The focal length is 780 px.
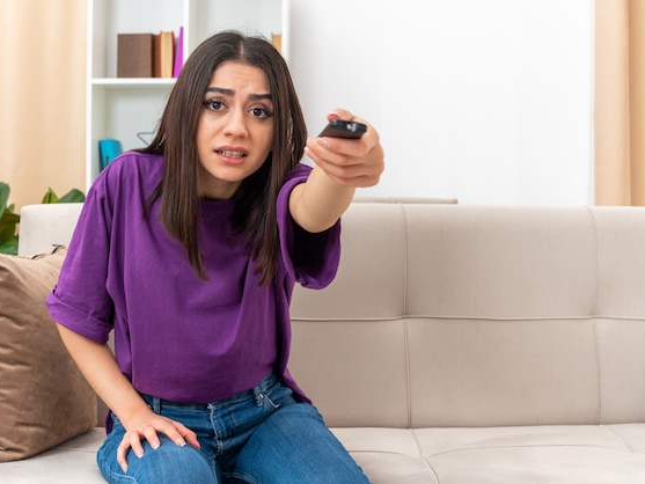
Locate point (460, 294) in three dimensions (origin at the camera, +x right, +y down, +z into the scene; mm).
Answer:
(302, 116, 1711)

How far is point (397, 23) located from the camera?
3119 millimetres

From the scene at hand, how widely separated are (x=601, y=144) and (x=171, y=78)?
5.39 feet

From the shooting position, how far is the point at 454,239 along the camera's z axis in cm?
172

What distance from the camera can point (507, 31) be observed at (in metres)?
3.12

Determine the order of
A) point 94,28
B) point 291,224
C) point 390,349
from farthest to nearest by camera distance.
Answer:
1. point 94,28
2. point 390,349
3. point 291,224

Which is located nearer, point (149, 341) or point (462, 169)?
point (149, 341)

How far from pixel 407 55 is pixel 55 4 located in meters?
1.48

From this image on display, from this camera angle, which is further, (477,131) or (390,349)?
(477,131)

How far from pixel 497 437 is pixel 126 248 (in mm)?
832

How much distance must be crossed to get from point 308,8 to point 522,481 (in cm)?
230

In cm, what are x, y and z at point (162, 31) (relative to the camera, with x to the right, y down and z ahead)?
(-64, -84, 313)

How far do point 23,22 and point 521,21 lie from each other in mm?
2012

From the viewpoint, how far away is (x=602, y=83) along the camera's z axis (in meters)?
2.82

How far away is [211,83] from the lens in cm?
126

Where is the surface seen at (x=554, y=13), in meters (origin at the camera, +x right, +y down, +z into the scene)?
(0.92, -0.91, 3.11)

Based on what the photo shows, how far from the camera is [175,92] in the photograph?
4.21 ft

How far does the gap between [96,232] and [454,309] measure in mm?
805

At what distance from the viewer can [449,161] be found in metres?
3.15

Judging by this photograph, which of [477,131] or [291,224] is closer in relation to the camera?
[291,224]

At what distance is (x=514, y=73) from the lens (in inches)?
123

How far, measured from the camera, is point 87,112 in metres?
3.09

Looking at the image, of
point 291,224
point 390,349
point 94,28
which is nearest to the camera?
point 291,224
